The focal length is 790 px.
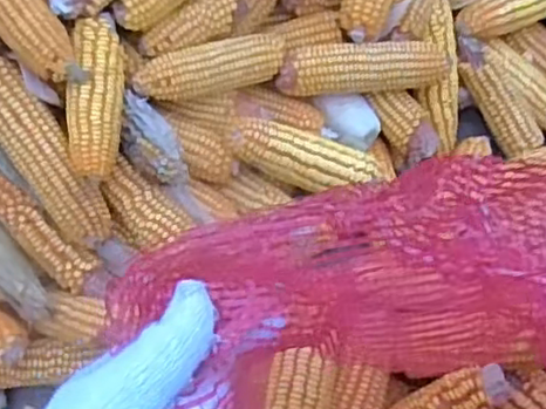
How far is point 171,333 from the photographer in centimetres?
29.5

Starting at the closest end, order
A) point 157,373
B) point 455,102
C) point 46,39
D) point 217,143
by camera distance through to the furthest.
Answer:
point 157,373 → point 46,39 → point 217,143 → point 455,102

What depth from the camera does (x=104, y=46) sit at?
2.138ft

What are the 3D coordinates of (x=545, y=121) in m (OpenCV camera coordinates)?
(0.276, -0.084, 0.814)

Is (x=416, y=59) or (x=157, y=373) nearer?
(x=157, y=373)

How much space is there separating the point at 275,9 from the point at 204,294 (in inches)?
19.82

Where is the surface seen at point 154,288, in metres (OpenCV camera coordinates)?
(-0.049, 0.034, 0.318)

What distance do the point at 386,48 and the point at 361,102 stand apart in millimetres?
59

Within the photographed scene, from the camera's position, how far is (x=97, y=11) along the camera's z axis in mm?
652

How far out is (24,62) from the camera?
0.632 m

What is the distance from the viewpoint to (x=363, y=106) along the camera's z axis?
760mm

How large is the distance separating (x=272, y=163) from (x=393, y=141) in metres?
0.136

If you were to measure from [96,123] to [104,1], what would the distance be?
101mm

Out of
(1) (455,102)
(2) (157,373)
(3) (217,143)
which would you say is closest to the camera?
(2) (157,373)

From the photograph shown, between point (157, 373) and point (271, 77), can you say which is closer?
point (157, 373)

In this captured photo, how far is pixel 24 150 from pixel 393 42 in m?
0.339

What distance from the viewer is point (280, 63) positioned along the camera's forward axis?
723mm

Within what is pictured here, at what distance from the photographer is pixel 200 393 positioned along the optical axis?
0.304 meters

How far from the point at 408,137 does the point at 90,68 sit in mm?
304

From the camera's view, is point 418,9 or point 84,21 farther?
point 418,9

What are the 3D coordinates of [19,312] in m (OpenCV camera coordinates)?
(-0.212, 0.090, 0.646)

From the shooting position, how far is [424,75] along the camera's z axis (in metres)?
0.733

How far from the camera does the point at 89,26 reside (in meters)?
0.651
